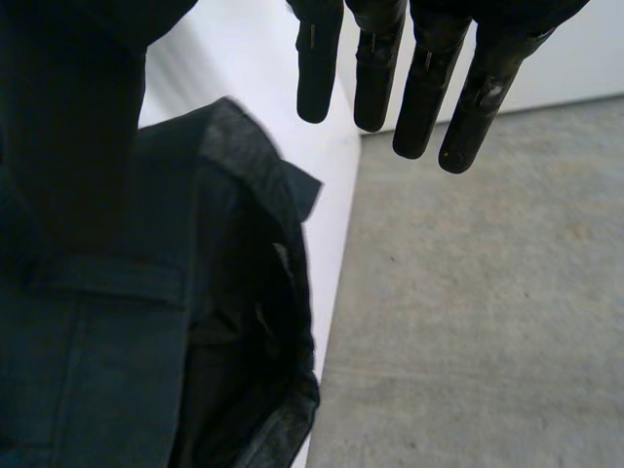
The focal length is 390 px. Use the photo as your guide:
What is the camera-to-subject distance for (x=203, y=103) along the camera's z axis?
41.2 cm

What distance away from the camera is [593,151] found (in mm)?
693

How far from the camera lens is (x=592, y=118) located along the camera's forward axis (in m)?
0.74

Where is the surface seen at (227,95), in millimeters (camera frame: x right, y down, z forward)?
(-97, -163, 460)

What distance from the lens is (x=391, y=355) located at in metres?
0.62

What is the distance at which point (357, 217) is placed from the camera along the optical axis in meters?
0.81

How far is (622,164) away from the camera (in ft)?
2.16

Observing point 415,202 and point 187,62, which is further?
point 415,202

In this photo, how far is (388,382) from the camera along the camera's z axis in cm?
59.9

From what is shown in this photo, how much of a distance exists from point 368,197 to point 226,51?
1.505 ft

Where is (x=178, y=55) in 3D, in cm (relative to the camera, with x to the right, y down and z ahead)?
(-13.0, -17.6, 38.1)

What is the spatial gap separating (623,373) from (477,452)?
0.708 ft

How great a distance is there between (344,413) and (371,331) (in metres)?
0.14

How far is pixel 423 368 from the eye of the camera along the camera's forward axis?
23.31 inches

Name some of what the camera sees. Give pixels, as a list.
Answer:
- shorts [117, 340]

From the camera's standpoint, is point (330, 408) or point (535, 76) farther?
point (535, 76)

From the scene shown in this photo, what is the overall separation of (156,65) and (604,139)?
76.7 centimetres

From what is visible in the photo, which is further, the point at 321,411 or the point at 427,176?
the point at 427,176
